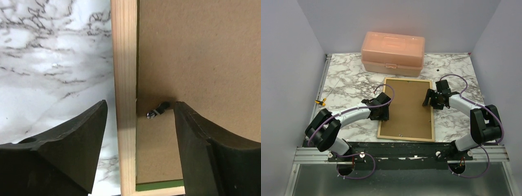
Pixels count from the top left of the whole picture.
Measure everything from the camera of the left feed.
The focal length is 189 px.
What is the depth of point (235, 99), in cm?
17.6
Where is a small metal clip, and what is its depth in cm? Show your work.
Position in the image: (157, 110)
Endpoints: (147, 118), (169, 103)
Span in the image = sqrt((169 - 147)^2 + (118 - 103)^2) = 27 px
True span: about 2.3 cm
Distance from the camera = focal length * true span / span in the image = 189 * 2.3 / 27 = 16.1 cm
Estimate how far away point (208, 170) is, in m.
0.07
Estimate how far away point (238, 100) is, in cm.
17.7
